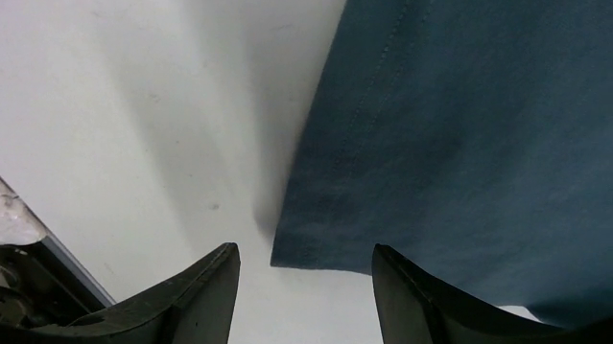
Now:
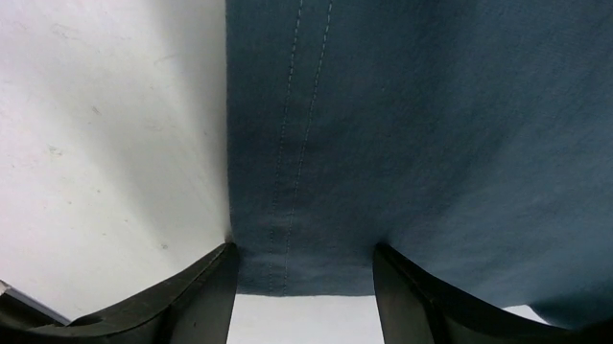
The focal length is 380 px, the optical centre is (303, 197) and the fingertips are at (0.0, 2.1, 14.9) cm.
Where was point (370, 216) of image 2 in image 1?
[411, 194]
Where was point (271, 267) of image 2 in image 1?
[308, 241]
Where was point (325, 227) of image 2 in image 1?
[369, 200]
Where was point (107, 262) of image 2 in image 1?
[157, 217]
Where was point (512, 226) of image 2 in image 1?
[528, 221]
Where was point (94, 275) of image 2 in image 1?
[138, 230]
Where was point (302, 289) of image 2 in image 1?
[332, 263]
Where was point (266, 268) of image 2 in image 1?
[303, 241]
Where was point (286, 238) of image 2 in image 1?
[332, 207]
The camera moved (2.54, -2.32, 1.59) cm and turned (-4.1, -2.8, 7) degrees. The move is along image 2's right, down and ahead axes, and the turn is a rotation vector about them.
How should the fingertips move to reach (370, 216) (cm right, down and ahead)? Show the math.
Same point in image 1: (411, 194)
Lens distortion: small
Corrected for the turn = (411, 194) rotated by (4.1, 2.8, -7) degrees = (429, 152)
Disparity in y = 152 − 216 = -64 px
Pixels from centre = 152 − 197 = -45 px
Depth = (focal length × move down − pixels from centre × move ahead) / disparity = (380 × (-2.32) − (-45) × 1.59) / (-64) = (-881.6 − (-71.55)) / (-64) = -810.05 / (-64) = 12.7 cm
Right of the camera = (x − centre x) × depth / focal length = (370 − 303) × 12.7 / 380 = 2.2 cm
Down from the camera = (y − centre y) × depth / focal length = (216 − 197) × 12.7 / 380 = 0.6 cm
From the fingertips = (right, down, depth) − fingertips = (2.2, 0.6, 12.7) − (0.0, 2.1, 14.9) = (2.2, -1.5, -2.2) cm
If I closed now, would that point be between the fingertips? no
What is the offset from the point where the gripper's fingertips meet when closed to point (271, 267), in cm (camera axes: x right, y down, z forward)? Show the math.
Same point in image 1: (308, 241)
Lens distortion: small
Corrected for the turn = (308, 241) rotated by (4.1, 2.8, -7) degrees = (330, 212)
Disparity in x = 330 − 271 = 59 px
Pixels from centre = 330 − 303 = 27 px
Depth = (focal length × move right − pixels from centre × move ahead) / disparity = (380 × 2.54 − 27 × 1.59) / 59 = (965.2 − 42.93) / 59 = 922.27 / 59 = 15.6 cm
Right of the camera = (x − centre x) × depth / focal length = (271 − 303) × 15.6 / 380 = -1.3 cm
Down from the camera = (y − centre y) × depth / focal length = (267 − 197) × 15.6 / 380 = 2.9 cm
From the fingertips = (right, down, depth) − fingertips = (-1.3, 2.9, 15.6) − (0.0, 2.1, 14.9) = (-1.3, 0.8, 0.7) cm
If I closed now, would that point be between the fingertips? maybe
